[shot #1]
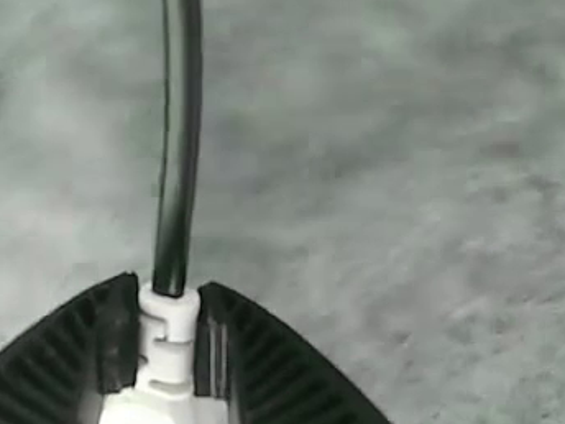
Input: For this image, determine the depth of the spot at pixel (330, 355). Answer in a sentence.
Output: The distance between the lens and the spot at pixel (330, 355) is 16.0 cm.
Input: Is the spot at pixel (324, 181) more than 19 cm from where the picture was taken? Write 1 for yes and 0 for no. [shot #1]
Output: 0
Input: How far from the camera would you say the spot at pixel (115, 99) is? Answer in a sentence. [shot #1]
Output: The depth at the spot at pixel (115, 99) is 12.4 cm.
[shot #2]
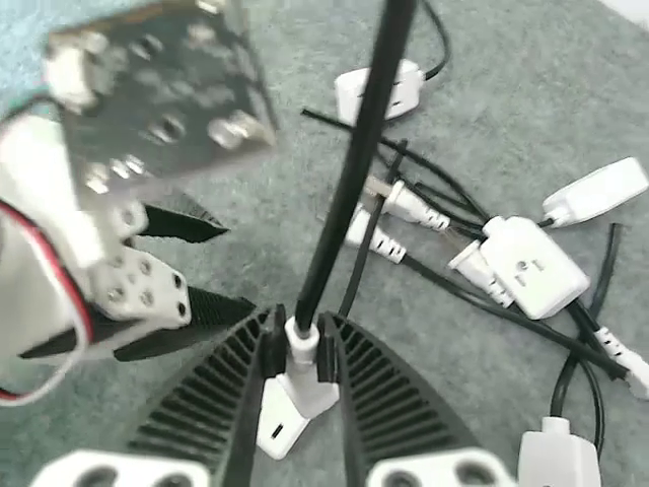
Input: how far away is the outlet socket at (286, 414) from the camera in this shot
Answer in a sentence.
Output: Relative to the camera, the outlet socket at (286, 414) sits at a depth of 20.8 cm.
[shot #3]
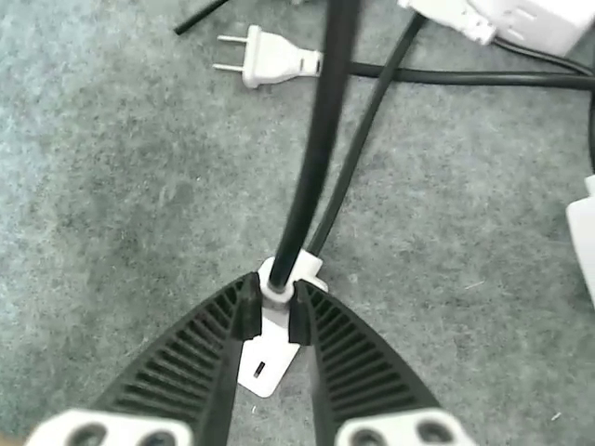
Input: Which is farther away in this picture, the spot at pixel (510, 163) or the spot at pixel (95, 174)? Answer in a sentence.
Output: As for the spot at pixel (510, 163) and the spot at pixel (95, 174), the farther away is the spot at pixel (95, 174).
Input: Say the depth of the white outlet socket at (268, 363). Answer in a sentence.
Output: The white outlet socket at (268, 363) appears at a camera distance of 17.3 cm.
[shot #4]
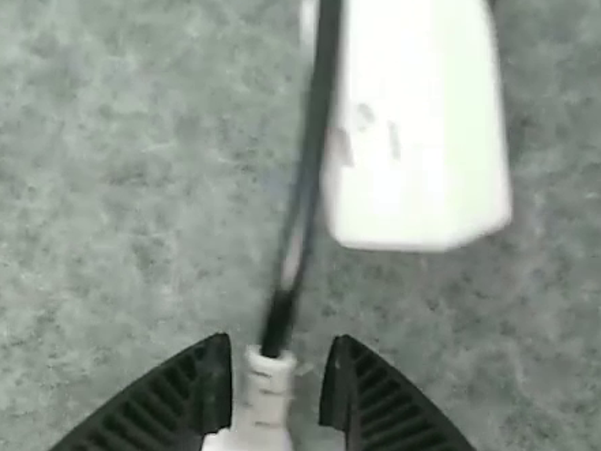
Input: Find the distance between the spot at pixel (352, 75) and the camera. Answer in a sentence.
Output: The distance from the camera to the spot at pixel (352, 75) is 11.6 cm.
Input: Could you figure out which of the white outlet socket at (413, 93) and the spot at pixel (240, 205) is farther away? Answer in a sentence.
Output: Seen from the camera, of the white outlet socket at (413, 93) and the spot at pixel (240, 205) the further one is the spot at pixel (240, 205).
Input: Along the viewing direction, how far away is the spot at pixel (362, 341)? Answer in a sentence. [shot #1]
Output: Along the camera's viewing axis, the spot at pixel (362, 341) is 15.8 cm out.
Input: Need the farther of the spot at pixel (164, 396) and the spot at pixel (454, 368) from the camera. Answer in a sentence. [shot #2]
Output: Of the spot at pixel (164, 396) and the spot at pixel (454, 368), the one with the larger depth is the spot at pixel (454, 368).
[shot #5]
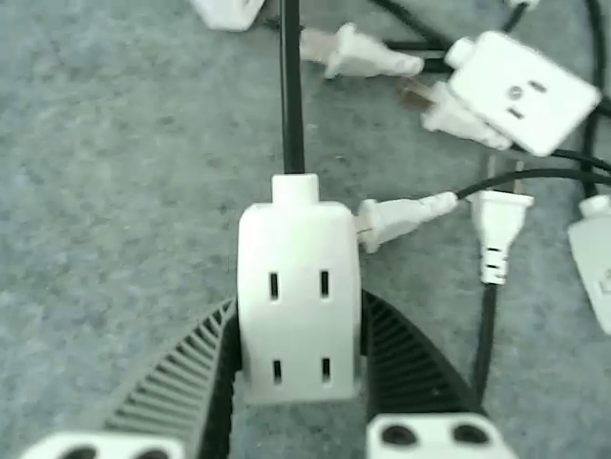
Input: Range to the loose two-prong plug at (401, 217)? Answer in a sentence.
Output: In this image, the depth of the loose two-prong plug at (401, 217) is roughly 14.8 cm.
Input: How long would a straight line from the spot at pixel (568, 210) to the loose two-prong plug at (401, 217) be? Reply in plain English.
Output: Straight-line distance, the spot at pixel (568, 210) to the loose two-prong plug at (401, 217): 7.0 cm.
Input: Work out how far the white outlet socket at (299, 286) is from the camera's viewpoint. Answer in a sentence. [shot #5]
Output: As far as I can tell, the white outlet socket at (299, 286) is 8.7 cm from the camera.
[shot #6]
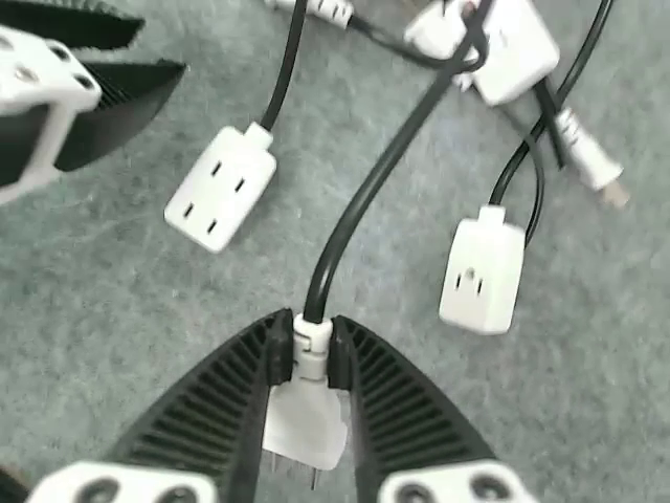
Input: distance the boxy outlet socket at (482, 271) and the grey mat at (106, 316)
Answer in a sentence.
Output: From the boxy outlet socket at (482, 271) to the grey mat at (106, 316) it is 18.0 cm.
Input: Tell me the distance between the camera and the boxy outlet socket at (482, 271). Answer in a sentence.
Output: The boxy outlet socket at (482, 271) is at a depth of 22.2 cm.
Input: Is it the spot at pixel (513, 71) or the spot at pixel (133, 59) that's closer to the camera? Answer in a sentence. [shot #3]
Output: Of the spot at pixel (133, 59) and the spot at pixel (513, 71), the one nearer the lens is the spot at pixel (513, 71).
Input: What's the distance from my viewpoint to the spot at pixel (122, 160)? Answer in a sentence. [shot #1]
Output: Measured from the camera, the spot at pixel (122, 160) is 13.1 cm away.
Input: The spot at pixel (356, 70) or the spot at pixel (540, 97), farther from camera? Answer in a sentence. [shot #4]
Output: Comparing how far the spot at pixel (356, 70) and the spot at pixel (540, 97) are from the camera, the farther is the spot at pixel (540, 97).
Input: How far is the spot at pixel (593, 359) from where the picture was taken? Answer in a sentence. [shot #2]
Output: The depth at the spot at pixel (593, 359) is 23.1 cm.
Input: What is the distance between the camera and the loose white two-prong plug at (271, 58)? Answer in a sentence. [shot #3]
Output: The camera is separated from the loose white two-prong plug at (271, 58) by 17.2 cm.
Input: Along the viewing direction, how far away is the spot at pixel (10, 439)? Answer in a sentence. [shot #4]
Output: The distance from the camera to the spot at pixel (10, 439) is 13.8 cm.
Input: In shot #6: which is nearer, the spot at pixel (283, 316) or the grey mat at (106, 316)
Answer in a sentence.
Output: The nearer to the camera, of the spot at pixel (283, 316) and the grey mat at (106, 316), is the spot at pixel (283, 316).
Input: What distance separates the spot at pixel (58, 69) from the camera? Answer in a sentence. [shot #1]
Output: The spot at pixel (58, 69) lies at roughly 12.0 cm from the camera.
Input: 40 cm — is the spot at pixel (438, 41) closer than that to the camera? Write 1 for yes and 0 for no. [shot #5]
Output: 1
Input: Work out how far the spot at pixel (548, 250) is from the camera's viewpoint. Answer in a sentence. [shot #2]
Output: Relative to the camera, the spot at pixel (548, 250) sits at a depth of 22.7 cm.
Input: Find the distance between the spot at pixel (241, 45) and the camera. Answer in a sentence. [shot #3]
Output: Relative to the camera, the spot at pixel (241, 45) sits at a depth of 18.3 cm.
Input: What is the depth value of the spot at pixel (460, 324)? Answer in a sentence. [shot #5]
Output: Measured from the camera, the spot at pixel (460, 324) is 16.3 cm away.
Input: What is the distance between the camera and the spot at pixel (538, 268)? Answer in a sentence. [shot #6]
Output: From where the picture was taken, the spot at pixel (538, 268) is about 25.0 cm away.
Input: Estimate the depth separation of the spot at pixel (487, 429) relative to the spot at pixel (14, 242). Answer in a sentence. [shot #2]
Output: Subtracting the depth of the spot at pixel (14, 242) from that of the spot at pixel (487, 429) gives 10.8 cm.
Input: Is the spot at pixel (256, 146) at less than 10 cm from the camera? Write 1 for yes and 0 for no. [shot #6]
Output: 0
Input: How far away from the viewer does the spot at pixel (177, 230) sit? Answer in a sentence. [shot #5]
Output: The z-distance from the camera to the spot at pixel (177, 230) is 15.1 cm.
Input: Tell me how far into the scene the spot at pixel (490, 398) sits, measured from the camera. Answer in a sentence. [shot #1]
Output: From the lens, the spot at pixel (490, 398) is about 17.0 cm away.
